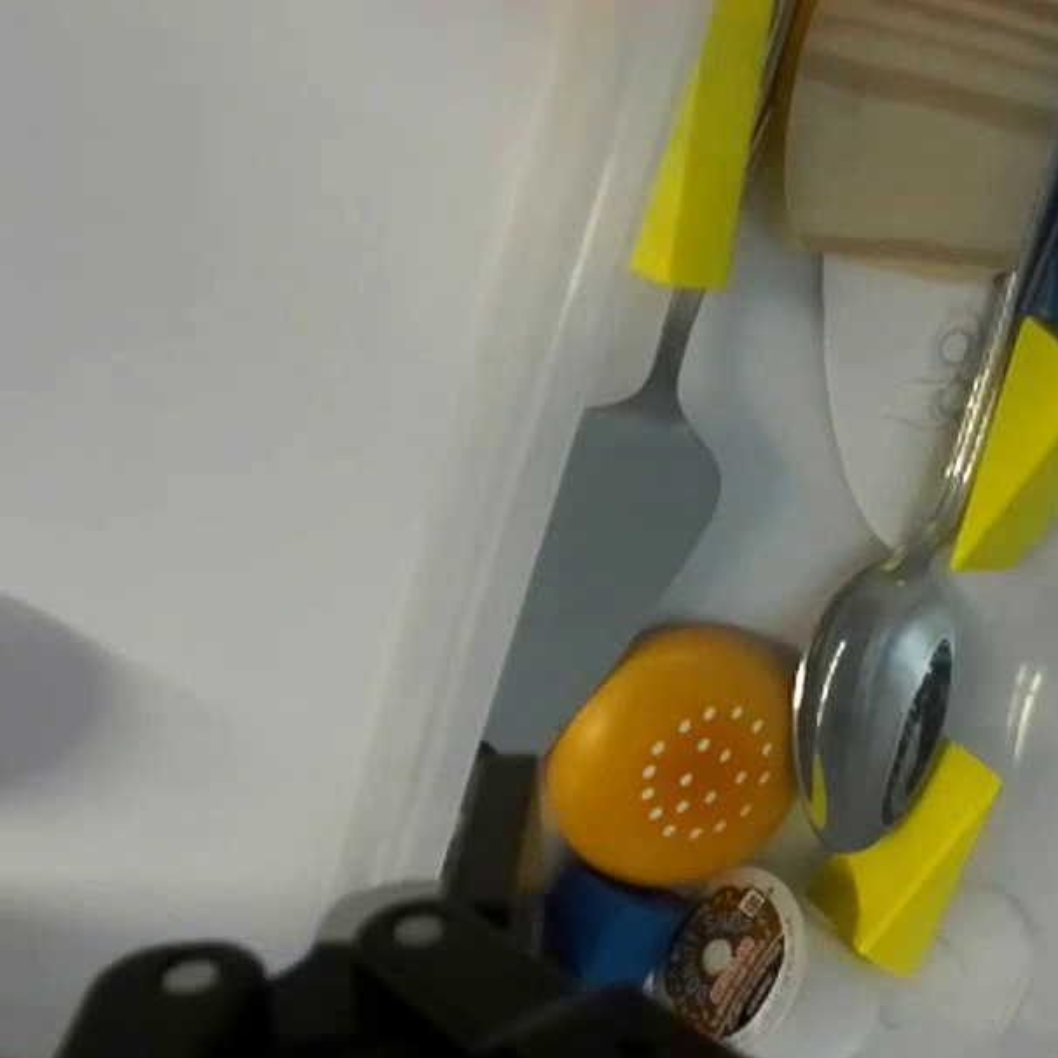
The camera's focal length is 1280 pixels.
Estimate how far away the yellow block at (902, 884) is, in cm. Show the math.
Physical size ≈ 6.2 cm
Opposite edges: (843, 942), (997, 794)
Apparent size = √((997 - 843)² + (942 - 794)²) = 214 px
Distance = focal length × physical size / apparent size = 1280 × 6.2 / 214 = 37.1 cm
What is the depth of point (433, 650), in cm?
31.2
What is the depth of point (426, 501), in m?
0.296
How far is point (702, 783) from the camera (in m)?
0.332
